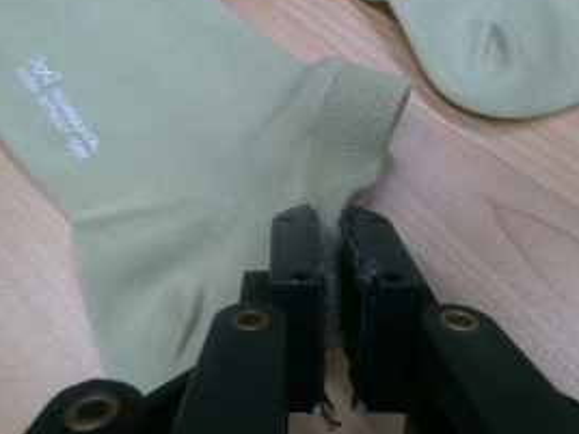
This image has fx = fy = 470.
Point (x=91, y=206) lies at roughly 121 millimetres from the camera.
The range from the camera to point (x=1, y=355) is 113 millimetres.
From the lens, point (x=366, y=359) is about 77 millimetres away.
From the viewpoint of this photo, point (x=152, y=98) is 126 millimetres away.
The depth of point (x=564, y=432) is 50 millimetres.
Behind point (x=426, y=245), at a greater camera distance, sits point (x=314, y=22), by 27 millimetres.
